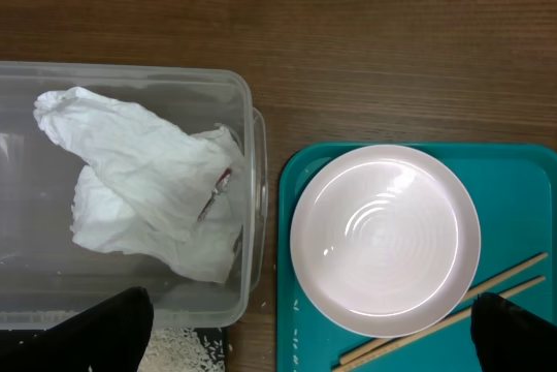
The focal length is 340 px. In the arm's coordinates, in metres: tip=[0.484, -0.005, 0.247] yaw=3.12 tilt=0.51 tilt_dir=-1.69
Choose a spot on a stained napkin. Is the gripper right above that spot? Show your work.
Stained napkin: pixel (137, 196)
Going straight down, the gripper lands at: (299, 233)
Error right in the image ≈ -0.141 m
Error up in the image ≈ 0.033 m
Image right, in the arm's axes = (cos(yaw), sin(yaw)) = (cos(3.12), sin(3.12)) = (-1.000, 0.022)
Image up, in the arm's axes = (-sin(yaw), cos(yaw)) = (-0.022, -1.000)
Move = error right × image right + error up × image up = -0.141 × (-1.000, 0.022) + 0.033 × (-0.022, -1.000) = (0.140, -0.036) m
Goal = tip + move = (0.484, -0.005) + (0.140, -0.036) = (0.624, -0.041) m
Distance to move = √(0.140² + (-0.036)²) = 0.145 m
Lined up (within 0.02 m)? 0.145 ≥ 0.02, so no
